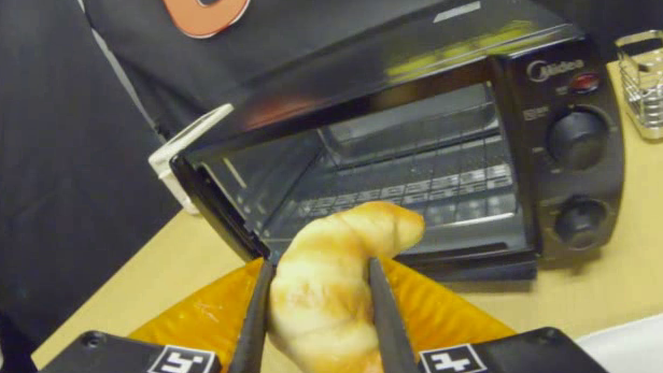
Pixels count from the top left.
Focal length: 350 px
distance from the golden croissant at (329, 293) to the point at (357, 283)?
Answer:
Approximately 1.4 cm
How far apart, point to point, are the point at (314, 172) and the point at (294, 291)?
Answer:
Approximately 28.9 cm
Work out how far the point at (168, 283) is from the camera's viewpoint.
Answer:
Approximately 42.8 cm
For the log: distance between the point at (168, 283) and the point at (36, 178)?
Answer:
Approximately 64.5 cm
